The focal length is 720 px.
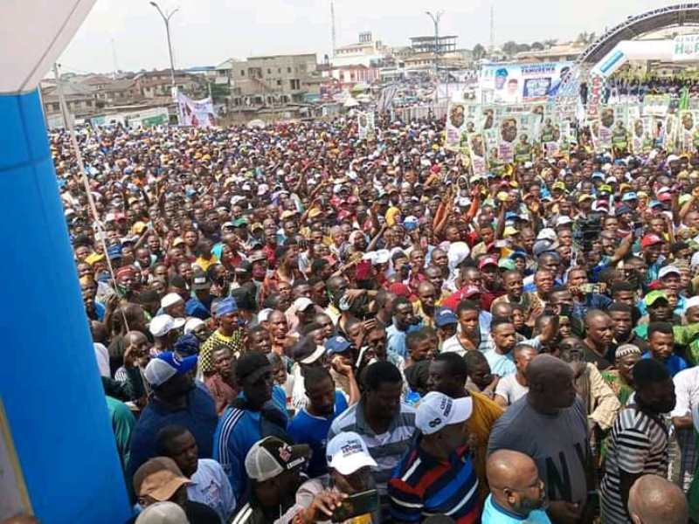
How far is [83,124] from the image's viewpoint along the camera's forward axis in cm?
3944

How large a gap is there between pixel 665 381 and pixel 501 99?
24632mm

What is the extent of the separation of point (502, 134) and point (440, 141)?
34.0 ft

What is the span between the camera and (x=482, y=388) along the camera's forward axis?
445 cm

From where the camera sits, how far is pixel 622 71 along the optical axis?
41.2 m

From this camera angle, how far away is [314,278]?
7062mm

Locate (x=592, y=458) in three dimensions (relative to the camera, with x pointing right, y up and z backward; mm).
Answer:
(1192, -965, -3541)

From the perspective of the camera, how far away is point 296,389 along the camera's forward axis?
15.2 ft

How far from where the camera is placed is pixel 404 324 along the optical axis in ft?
18.3

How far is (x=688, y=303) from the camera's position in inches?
221

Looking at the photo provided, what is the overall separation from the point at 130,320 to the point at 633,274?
4.50 m

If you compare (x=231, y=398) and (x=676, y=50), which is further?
(x=676, y=50)

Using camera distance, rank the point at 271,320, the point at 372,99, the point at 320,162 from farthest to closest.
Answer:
the point at 372,99 > the point at 320,162 > the point at 271,320

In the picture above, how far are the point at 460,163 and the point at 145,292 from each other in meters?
11.3

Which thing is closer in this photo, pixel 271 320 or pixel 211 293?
pixel 271 320

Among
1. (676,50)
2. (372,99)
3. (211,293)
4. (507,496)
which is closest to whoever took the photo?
(507,496)

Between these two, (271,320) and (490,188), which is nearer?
(271,320)

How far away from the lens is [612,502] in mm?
3443

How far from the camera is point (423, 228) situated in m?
9.69

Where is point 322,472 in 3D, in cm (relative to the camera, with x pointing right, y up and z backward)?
(-14, -107, -367)

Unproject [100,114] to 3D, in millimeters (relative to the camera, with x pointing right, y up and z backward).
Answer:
(-16208, 9566, -46969)

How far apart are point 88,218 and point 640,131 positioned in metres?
13.5

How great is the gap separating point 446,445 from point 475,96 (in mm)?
29133
